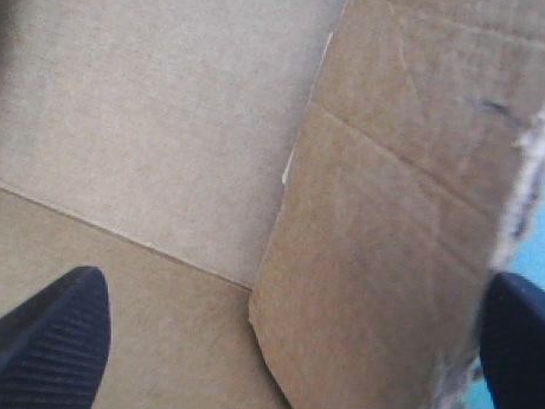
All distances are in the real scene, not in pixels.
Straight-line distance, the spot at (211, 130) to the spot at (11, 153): 9.7 centimetres.
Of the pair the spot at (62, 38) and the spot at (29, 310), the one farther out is the spot at (62, 38).
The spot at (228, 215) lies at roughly 25.7 centimetres from the camera.
